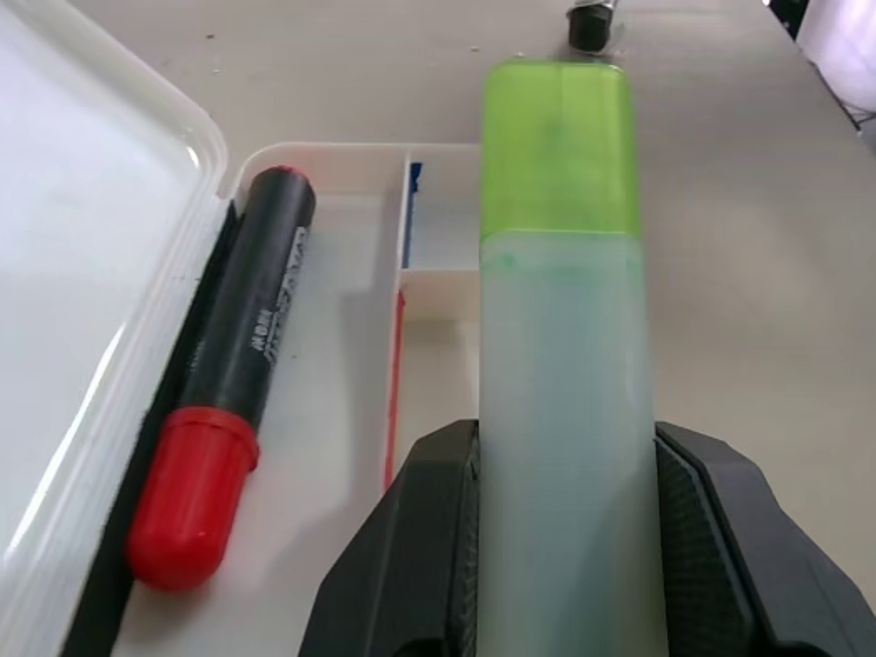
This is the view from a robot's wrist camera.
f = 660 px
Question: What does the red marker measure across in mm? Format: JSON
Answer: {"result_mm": 17}

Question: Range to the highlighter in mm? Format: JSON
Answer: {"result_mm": 87}

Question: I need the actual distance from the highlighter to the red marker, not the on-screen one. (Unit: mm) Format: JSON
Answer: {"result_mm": 86}

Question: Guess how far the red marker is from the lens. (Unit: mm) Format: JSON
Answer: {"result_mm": 140}

